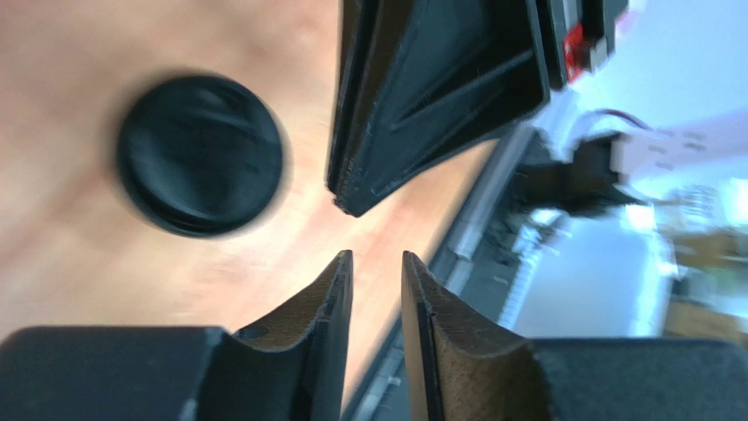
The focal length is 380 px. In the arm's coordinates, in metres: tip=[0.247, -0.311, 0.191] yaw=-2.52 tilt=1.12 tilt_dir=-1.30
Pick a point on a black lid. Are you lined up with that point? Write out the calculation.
Black lid: at (198, 138)
Where the gripper would land if lowered vertically: (241, 260)
Error right in the image ≈ -0.053 m
Error up in the image ≈ 0.061 m
Image right, in the arm's axes = (cos(yaw), sin(yaw)) = (cos(-2.52), sin(-2.52)) = (-0.813, -0.582)
Image up, in the arm's axes = (-sin(yaw), cos(yaw)) = (0.582, -0.813)
Move = error right × image right + error up × image up = -0.053 × (-0.813, -0.582) + 0.061 × (0.582, -0.813) = (0.079, -0.019) m
Goal = tip + move = (0.247, -0.311) + (0.079, -0.019) = (0.326, -0.330) m
Length of the move = √(0.079² + (-0.019)²) = 0.081 m
Lined up (within 0.02 m)? 0.081 ≥ 0.02, so no
